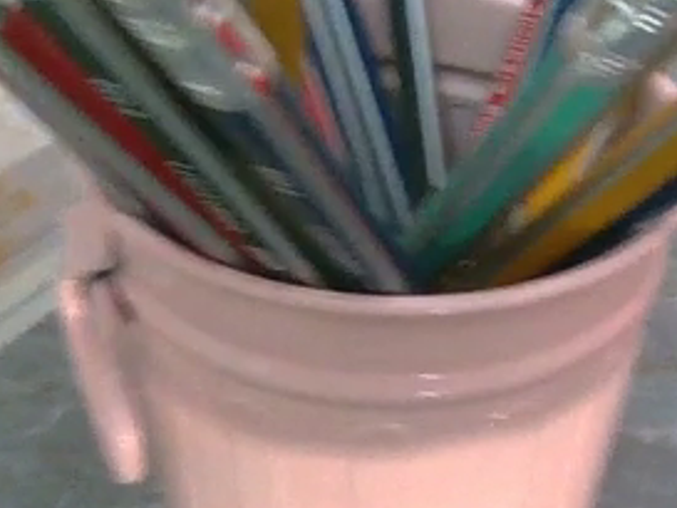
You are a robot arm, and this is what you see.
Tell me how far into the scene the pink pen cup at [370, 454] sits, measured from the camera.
The pink pen cup at [370, 454] sits 5.4 in from the camera.
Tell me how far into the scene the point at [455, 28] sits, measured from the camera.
The point at [455, 28] sits 7.4 in from the camera.
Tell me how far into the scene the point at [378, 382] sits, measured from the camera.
The point at [378, 382] sits 5.0 in from the camera.
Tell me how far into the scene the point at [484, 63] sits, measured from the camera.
The point at [484, 63] sits 7.4 in from the camera.
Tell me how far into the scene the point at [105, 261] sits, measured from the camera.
The point at [105, 261] sits 5.4 in from the camera.
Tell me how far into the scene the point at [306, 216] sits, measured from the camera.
The point at [306, 216] sits 4.2 in from the camera.
